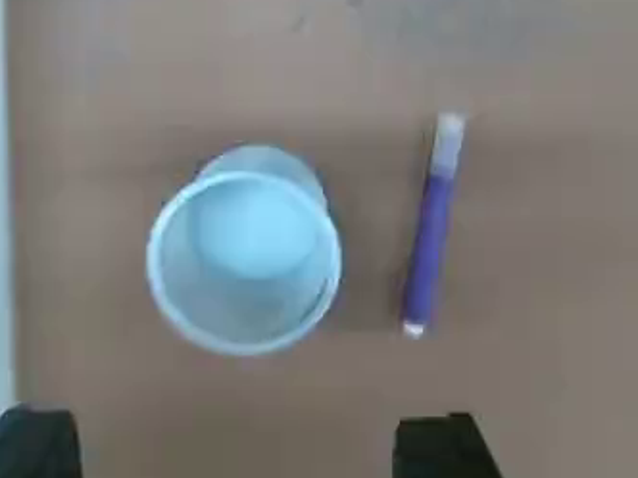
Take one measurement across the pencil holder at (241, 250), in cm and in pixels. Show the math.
Actual size ~ 9.5 cm
Edges: (175, 325), (320, 191)
Size in pixels = sqrt((320 - 175)**2 + (325 - 191)**2) = 197 px
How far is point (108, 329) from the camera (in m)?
0.46
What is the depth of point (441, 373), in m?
0.47
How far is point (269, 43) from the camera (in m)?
0.42
